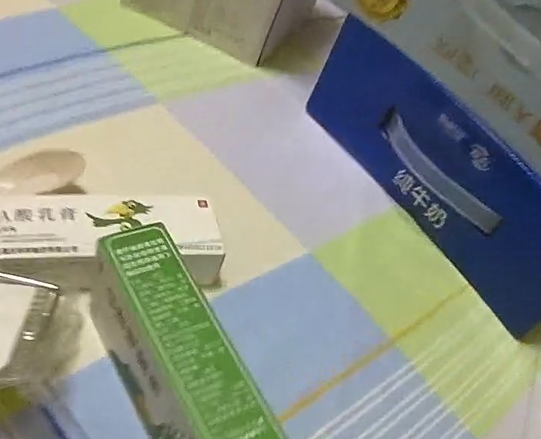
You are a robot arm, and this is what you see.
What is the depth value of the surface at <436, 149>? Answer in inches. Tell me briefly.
Roughly 13.8 inches from the viewpoint.
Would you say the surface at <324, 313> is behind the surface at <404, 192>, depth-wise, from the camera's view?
no
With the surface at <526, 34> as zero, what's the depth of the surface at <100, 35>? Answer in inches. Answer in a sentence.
It's 5.1 inches farther away.
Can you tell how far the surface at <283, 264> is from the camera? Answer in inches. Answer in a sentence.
Its depth is about 12.4 inches.
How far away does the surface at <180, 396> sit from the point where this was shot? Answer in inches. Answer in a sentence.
It's about 7.3 inches away.
